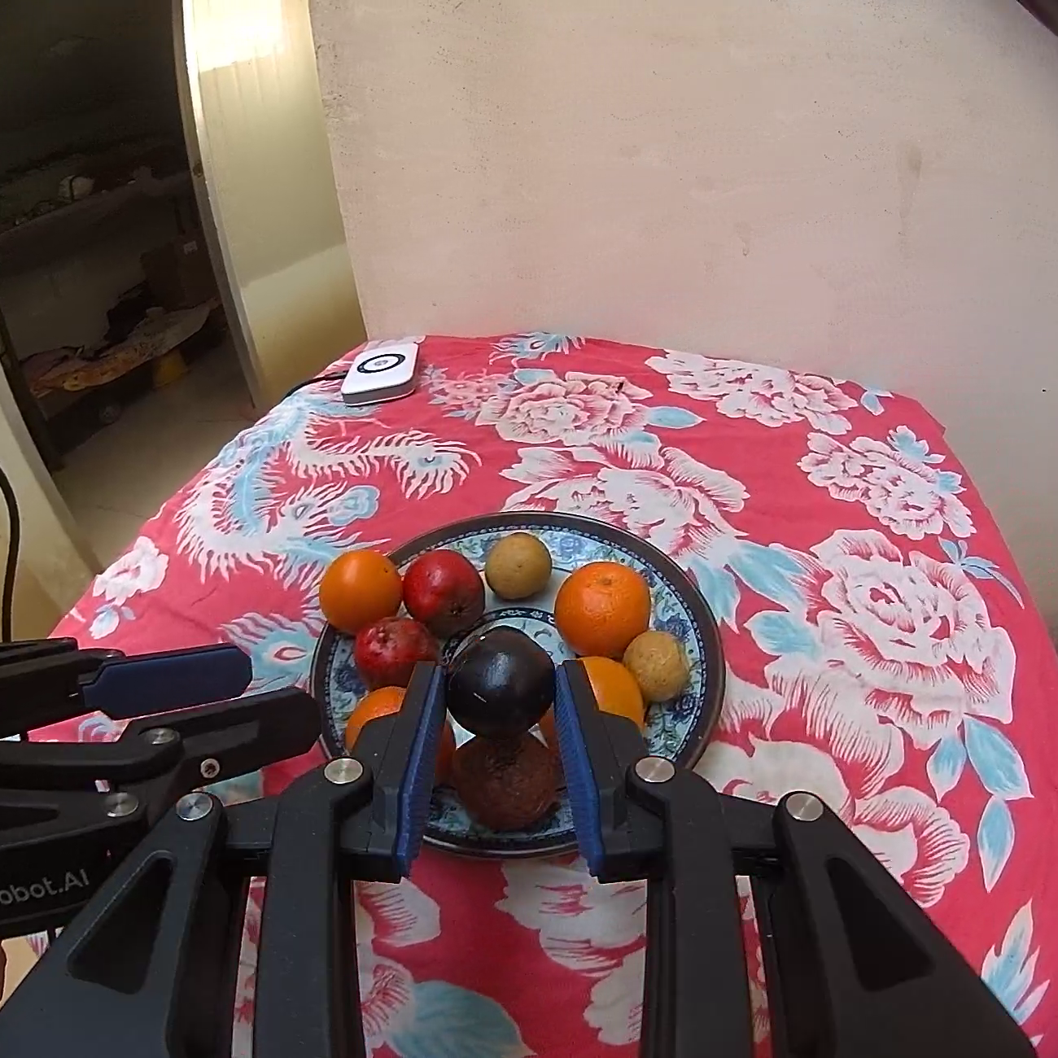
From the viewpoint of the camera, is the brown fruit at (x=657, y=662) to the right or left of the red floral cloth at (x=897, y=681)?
left
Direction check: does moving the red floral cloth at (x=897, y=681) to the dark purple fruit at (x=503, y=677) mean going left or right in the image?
left
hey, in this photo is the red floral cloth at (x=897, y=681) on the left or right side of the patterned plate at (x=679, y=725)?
right
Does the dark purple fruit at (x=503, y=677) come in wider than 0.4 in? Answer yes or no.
yes
